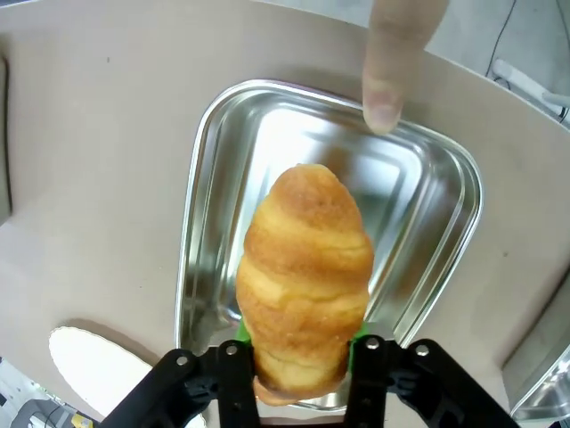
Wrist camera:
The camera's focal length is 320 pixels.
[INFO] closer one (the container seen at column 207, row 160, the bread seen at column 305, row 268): The bread.
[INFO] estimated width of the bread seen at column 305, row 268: 5 centimetres.
